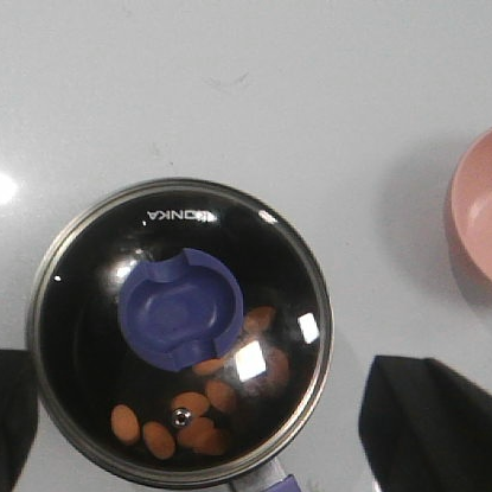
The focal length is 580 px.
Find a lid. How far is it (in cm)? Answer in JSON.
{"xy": [181, 325], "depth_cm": 27.8}
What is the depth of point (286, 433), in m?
0.310
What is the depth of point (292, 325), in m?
0.323
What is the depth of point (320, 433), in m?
0.395
